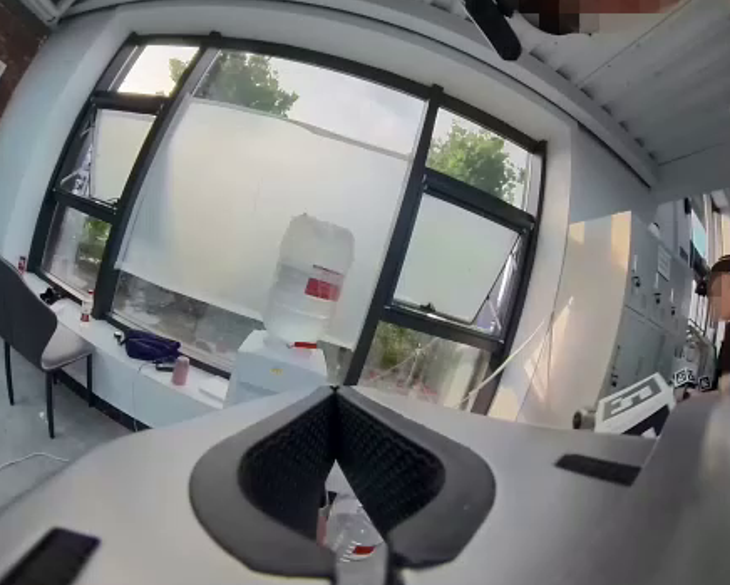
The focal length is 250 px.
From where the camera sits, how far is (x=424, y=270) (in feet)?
4.961

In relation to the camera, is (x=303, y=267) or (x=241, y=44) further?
(x=241, y=44)

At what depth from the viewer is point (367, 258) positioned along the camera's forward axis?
1.465 m

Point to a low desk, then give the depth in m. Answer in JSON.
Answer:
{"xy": [126, 377], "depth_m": 0.969}

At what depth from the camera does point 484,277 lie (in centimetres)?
158.6

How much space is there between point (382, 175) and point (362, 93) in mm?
629

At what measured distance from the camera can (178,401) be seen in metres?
1.025

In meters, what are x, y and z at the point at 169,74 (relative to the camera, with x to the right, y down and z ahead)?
(-1.479, -1.646, 1.168)

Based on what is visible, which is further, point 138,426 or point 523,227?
point 523,227

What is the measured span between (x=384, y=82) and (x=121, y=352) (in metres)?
2.341

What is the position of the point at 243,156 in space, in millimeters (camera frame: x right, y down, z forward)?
(-749, -836, 1316)

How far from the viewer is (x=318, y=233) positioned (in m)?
0.799

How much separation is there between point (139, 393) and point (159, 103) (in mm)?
1880

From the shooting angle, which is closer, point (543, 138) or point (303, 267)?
point (303, 267)

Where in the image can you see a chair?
[34,327]

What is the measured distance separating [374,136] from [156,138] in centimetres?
145.2

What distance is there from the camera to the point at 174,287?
1.315 m

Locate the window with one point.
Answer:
(258, 220)

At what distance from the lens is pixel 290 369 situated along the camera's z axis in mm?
768

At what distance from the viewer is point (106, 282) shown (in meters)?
1.155
